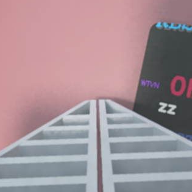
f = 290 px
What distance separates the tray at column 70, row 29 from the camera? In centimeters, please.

It's about 10.3 cm away.

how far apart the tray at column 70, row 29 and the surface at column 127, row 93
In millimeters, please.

My estimate is 32 mm.

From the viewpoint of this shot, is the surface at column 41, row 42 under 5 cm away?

no

